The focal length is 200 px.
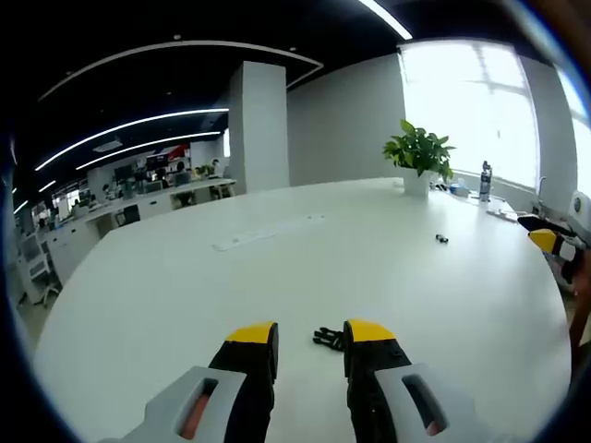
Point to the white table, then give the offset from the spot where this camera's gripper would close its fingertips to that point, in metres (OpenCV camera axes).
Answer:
(278, 268), offset (-0.037, 0.008, 0.173)

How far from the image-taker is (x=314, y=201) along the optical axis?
0.740 meters

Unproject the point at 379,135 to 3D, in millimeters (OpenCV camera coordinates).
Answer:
(1096, -1375, 2445)

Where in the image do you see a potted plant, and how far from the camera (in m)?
(421, 152), 0.806 m

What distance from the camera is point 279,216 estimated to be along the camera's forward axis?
1.877ft

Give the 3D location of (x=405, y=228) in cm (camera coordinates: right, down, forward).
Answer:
(25.1, -0.5, 44.0)

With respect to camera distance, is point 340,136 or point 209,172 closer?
point 340,136

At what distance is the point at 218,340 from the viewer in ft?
0.521

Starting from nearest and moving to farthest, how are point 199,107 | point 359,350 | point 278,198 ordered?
point 359,350, point 278,198, point 199,107

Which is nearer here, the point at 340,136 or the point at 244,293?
the point at 244,293

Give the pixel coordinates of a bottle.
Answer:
(485,182)

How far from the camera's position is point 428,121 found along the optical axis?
189.7 centimetres

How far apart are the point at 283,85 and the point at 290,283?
3.657 metres

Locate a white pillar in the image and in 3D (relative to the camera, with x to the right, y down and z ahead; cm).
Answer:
(259, 125), at (-72.8, -170.0, 278.3)

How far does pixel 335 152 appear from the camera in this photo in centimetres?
312.8

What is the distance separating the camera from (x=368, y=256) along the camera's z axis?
1.051 feet

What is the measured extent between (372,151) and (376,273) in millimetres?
2799

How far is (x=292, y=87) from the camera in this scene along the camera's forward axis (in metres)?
3.375

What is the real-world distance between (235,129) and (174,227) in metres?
2.977

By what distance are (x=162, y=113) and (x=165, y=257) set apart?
195.29 inches

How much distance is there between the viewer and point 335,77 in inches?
103.41
